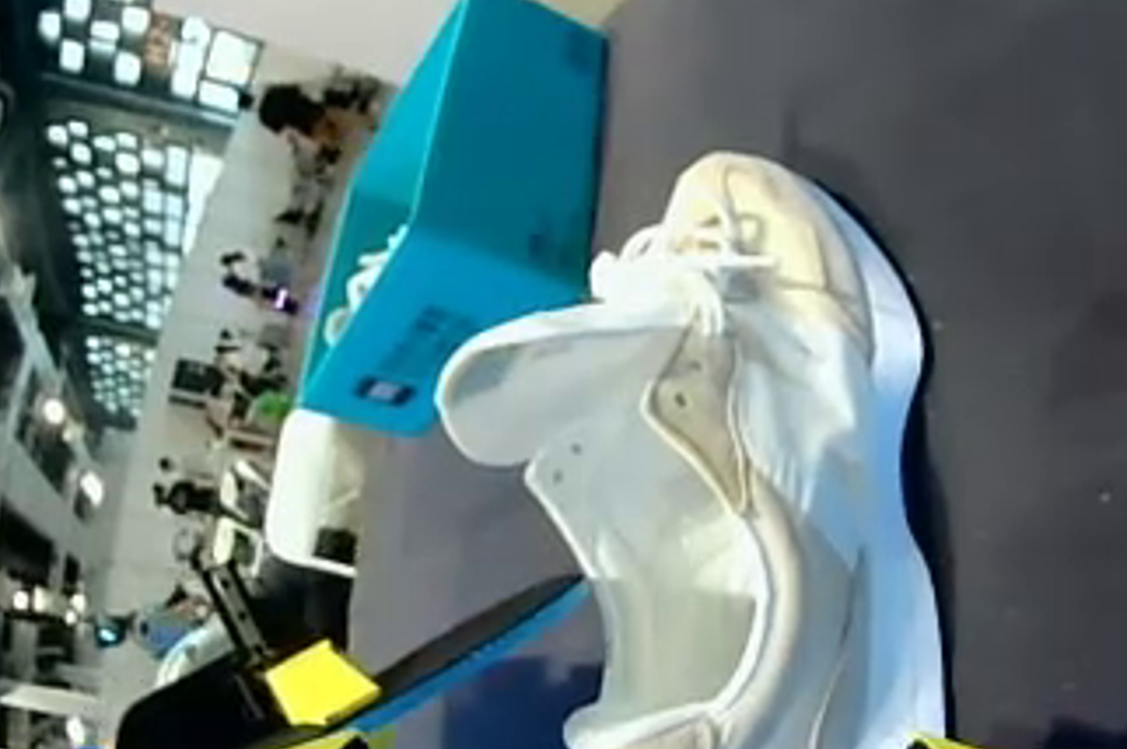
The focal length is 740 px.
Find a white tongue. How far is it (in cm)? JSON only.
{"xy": [540, 372], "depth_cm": 21.6}
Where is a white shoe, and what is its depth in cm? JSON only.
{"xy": [705, 421], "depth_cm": 21.7}
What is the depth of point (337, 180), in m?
6.768
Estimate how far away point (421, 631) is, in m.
0.672
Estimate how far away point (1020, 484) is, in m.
0.228
